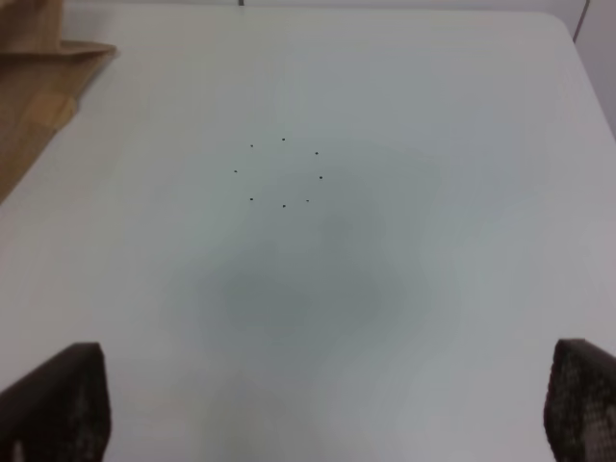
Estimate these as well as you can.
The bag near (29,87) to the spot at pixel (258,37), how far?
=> They're about 0.246 m apart.
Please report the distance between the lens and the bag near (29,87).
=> Depth: 0.581 m.
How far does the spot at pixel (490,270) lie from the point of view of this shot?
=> Around 0.465 m.
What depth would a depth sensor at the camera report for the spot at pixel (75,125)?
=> Roughly 0.560 m.
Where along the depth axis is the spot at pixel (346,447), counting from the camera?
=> That's 0.373 m.
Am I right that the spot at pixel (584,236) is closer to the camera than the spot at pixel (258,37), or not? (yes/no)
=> yes
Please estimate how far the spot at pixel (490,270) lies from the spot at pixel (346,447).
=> The distance is about 0.184 m.
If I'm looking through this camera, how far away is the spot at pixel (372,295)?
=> 0.447 m from the camera.
